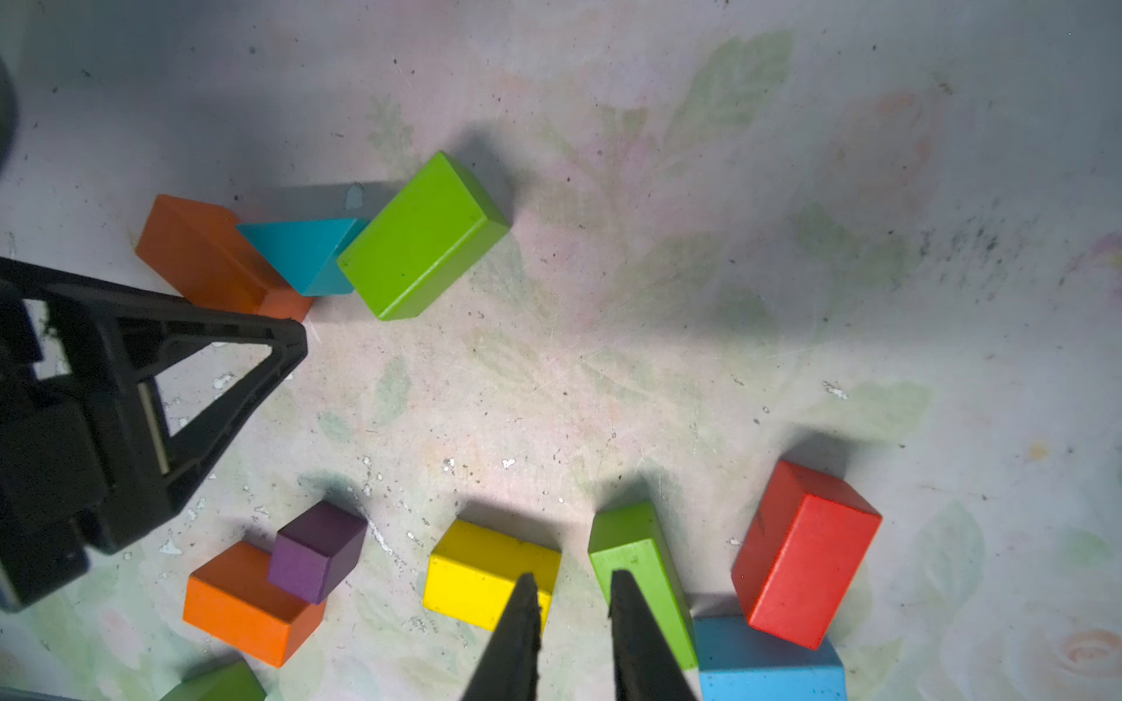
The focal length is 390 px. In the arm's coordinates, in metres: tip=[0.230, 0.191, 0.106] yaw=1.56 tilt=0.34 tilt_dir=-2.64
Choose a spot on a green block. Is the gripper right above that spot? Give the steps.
Green block: at (637, 547)
Spot straight below the gripper: (598, 436)
Offset right in the picture ≈ 0.018 m
Offset up in the picture ≈ -0.034 m
Picture right, in the arm's axes = (cos(yaw), sin(yaw)) = (cos(1.56), sin(1.56)) = (0.011, 1.000)
Picture up, in the arm's axes = (-sin(yaw), cos(yaw)) = (-1.000, 0.011)
Move = offset right * picture right + offset up * picture up = 0.018 * (0.011, 1.000) + (-0.034) * (-1.000, 0.011) = (0.034, 0.018) m
Goal = tip + move = (0.230, 0.191) + (0.034, 0.018) = (0.264, 0.209) m
Length of the move = sqrt(0.034^2 + 0.018^2) = 0.038 m
Lined up (within 0.02 m)? 0.038 >= 0.02, so no
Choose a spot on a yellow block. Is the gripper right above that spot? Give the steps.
Yellow block: at (479, 578)
Spot straight below the gripper: (598, 436)
Offset right in the picture ≈ -0.050 m
Offset up in the picture ≈ -0.057 m
Picture right, in the arm's axes = (cos(yaw), sin(yaw)) = (cos(1.56), sin(1.56)) = (0.011, 1.000)
Picture up, in the arm's axes = (-sin(yaw), cos(yaw)) = (-1.000, 0.011)
Move = offset right * picture right + offset up * picture up = -0.050 * (0.011, 1.000) + (-0.057) * (-1.000, 0.011) = (0.056, -0.051) m
Goal = tip + move = (0.230, 0.191) + (0.056, -0.051) = (0.286, 0.140) m
Length of the move = sqrt(0.056^2 + (-0.051)^2) = 0.076 m
Lined up (within 0.02 m)? 0.076 >= 0.02, so no
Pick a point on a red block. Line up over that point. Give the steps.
Red block: at (802, 552)
Spot straight below the gripper: (598, 436)
Offset right in the picture ≈ 0.081 m
Offset up in the picture ≈ -0.029 m
Picture right, in the arm's axes = (cos(yaw), sin(yaw)) = (cos(1.56), sin(1.56)) = (0.011, 1.000)
Picture up, in the arm's axes = (-sin(yaw), cos(yaw)) = (-1.000, 0.011)
Move = offset right * picture right + offset up * picture up = 0.081 * (0.011, 1.000) + (-0.029) * (-1.000, 0.011) = (0.030, 0.081) m
Goal = tip + move = (0.230, 0.191) + (0.030, 0.081) = (0.260, 0.272) m
Length of the move = sqrt(0.030^2 + 0.081^2) = 0.086 m
Lined up already (within 0.02 m)? 0.086 >= 0.02, so no
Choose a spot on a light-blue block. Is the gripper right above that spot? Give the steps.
Light-blue block: at (766, 660)
Spot straight below the gripper: (598, 436)
Offset right in the picture ≈ 0.075 m
Offset up in the picture ≈ -0.083 m
Picture right, in the arm's axes = (cos(yaw), sin(yaw)) = (cos(1.56), sin(1.56)) = (0.011, 1.000)
Picture up, in the arm's axes = (-sin(yaw), cos(yaw)) = (-1.000, 0.011)
Move = offset right * picture right + offset up * picture up = 0.075 * (0.011, 1.000) + (-0.083) * (-1.000, 0.011) = (0.084, 0.074) m
Goal = tip + move = (0.230, 0.191) + (0.084, 0.074) = (0.314, 0.265) m
Length of the move = sqrt(0.084^2 + 0.074^2) = 0.112 m
Lined up (within 0.02 m)? 0.112 >= 0.02, so no
